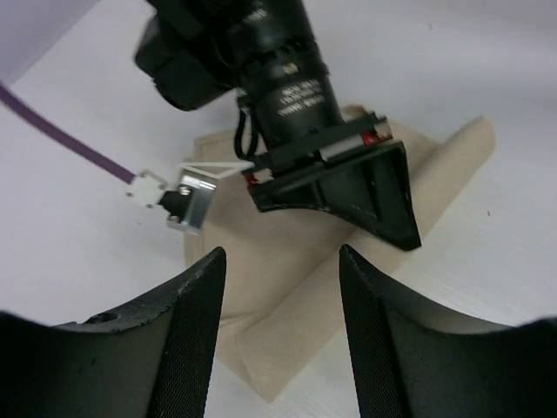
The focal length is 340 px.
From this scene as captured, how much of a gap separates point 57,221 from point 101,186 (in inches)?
2.33

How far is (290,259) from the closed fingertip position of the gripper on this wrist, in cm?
14.2

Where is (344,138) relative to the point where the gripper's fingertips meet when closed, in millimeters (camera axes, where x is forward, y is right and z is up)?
(60, 39, 63)

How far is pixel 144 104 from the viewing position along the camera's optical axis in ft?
1.33

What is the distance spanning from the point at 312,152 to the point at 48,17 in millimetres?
517

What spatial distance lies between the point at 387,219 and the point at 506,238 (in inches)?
4.04

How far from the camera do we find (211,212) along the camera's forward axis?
1.067ft

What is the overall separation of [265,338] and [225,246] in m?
0.09

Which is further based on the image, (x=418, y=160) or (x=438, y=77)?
(x=438, y=77)

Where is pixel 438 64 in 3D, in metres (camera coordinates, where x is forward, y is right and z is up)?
(0.336, 0.154, 0.146)

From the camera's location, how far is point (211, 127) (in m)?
0.37

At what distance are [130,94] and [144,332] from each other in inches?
16.67

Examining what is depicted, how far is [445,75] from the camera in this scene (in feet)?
1.08

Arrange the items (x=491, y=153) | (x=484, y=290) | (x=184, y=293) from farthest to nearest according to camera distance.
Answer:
(x=491, y=153) > (x=484, y=290) > (x=184, y=293)

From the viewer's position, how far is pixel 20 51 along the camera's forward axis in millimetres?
483

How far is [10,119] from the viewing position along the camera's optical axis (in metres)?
0.45

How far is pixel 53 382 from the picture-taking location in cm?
4.5

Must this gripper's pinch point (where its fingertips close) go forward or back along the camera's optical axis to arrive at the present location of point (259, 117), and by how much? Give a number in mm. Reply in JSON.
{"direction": "forward", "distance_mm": 74}

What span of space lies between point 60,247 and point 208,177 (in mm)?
231

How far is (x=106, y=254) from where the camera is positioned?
0.33 m

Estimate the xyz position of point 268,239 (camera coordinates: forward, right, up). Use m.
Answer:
(0.301, -0.013, -0.025)

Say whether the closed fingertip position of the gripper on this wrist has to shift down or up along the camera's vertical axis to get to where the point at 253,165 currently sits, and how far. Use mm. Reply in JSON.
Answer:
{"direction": "up", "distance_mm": 45}

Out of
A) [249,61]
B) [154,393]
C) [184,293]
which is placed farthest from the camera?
[249,61]

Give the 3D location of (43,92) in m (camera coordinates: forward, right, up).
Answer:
(0.461, -0.329, 0.161)

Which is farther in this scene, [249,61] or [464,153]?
[464,153]

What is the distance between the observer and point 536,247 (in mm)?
250

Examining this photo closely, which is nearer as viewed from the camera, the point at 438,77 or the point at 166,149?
the point at 438,77
